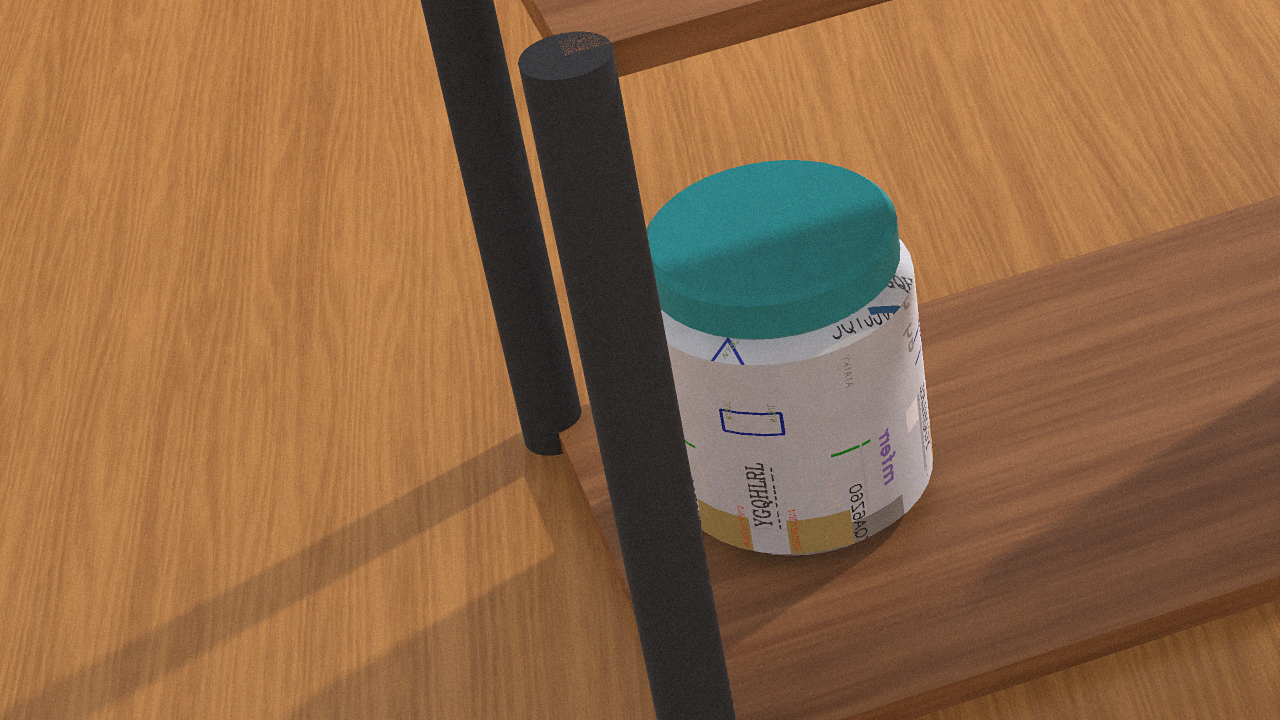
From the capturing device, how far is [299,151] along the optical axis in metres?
0.960

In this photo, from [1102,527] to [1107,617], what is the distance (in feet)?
0.127

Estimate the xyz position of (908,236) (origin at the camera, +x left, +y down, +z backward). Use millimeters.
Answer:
(-97, -45, -841)

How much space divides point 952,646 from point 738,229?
0.438ft

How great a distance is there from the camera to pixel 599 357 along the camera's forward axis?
0.542m

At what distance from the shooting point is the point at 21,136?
1009 millimetres

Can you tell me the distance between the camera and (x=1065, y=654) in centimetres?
65.2

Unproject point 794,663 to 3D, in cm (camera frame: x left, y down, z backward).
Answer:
(-4.4, 8.6, -66.1)

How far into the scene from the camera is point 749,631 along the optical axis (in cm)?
67.5

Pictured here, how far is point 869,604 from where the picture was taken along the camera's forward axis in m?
0.676

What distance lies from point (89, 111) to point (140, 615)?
34.9 centimetres

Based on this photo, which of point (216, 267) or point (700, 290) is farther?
point (216, 267)

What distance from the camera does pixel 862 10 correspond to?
0.983m

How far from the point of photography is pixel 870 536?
700 mm

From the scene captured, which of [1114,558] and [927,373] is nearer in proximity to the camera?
[1114,558]

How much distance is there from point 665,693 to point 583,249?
0.464ft

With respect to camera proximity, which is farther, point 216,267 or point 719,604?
point 216,267
